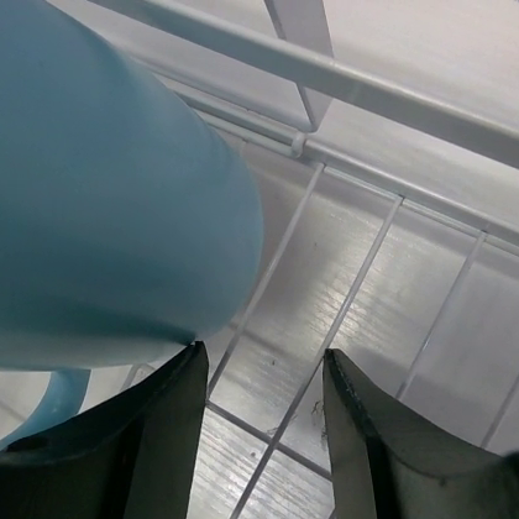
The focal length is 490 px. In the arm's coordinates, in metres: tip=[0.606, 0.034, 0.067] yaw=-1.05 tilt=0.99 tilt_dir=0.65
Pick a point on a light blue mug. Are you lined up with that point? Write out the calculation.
Light blue mug: pixel (77, 223)
Where the gripper would land if it went straight down: (293, 355)
Error right in the picture: about -0.013 m
Error up in the picture: about 0.024 m
Picture right, in the arm's axes = (cos(yaw), sin(yaw)) = (cos(-1.05), sin(-1.05)) = (0.498, -0.867)
Picture up, in the arm's axes = (-sin(yaw), cos(yaw)) = (0.867, 0.498)
Move = error right * picture right + error up * picture up = -0.013 * (0.498, -0.867) + 0.024 * (0.867, 0.498) = (0.014, 0.023) m
Goal = tip + move = (0.606, 0.034) + (0.014, 0.023) = (0.620, 0.057) m
Distance to move = sqrt(0.014^2 + 0.023^2) = 0.027 m
Lined up (within 0.02 m)? 0.027 >= 0.02, so no
